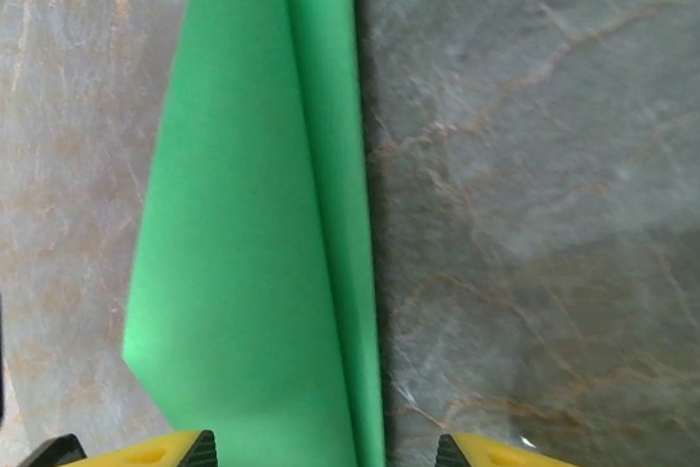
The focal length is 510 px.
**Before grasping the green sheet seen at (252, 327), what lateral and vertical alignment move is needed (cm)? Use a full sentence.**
The offset is 1.5 cm to the left and 1.6 cm up.

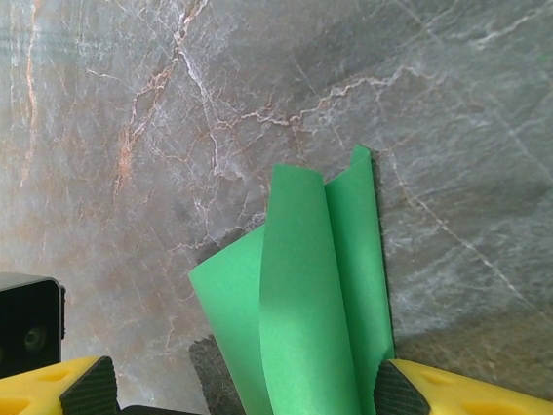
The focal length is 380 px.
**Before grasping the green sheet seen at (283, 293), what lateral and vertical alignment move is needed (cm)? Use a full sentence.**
The offset is 0.8 cm to the right and 2.1 cm up.

